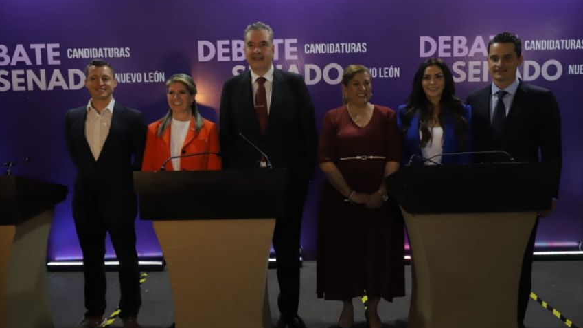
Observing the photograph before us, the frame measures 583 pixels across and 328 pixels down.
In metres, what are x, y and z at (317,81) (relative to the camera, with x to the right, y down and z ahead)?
(0.22, -0.70, 3.65)

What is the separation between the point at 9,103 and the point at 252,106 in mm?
2526

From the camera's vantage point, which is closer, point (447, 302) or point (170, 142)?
point (447, 302)

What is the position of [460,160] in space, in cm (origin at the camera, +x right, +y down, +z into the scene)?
(90, -2, 228)

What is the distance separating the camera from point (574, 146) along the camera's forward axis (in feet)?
12.2

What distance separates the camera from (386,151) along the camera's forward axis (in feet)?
7.69

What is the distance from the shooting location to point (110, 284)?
11.3 feet

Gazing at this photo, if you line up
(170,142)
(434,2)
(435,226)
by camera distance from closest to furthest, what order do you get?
(435,226), (170,142), (434,2)

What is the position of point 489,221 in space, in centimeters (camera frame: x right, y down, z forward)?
(77, 22, 166)

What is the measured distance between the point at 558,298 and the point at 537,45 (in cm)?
204

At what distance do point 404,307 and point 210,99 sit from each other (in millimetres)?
2260

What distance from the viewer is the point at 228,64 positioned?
3621 mm

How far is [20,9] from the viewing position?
3.57 m

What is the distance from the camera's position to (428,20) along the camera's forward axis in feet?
11.7

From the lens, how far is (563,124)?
12.1 ft

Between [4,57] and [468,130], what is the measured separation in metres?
3.70

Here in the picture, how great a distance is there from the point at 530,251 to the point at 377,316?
93 cm

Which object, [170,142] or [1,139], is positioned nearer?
[170,142]

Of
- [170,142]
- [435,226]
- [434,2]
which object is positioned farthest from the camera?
[434,2]

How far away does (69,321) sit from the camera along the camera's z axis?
2.78 meters

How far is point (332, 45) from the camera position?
3.58 metres

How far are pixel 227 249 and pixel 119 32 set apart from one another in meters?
2.63

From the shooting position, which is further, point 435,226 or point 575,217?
point 575,217
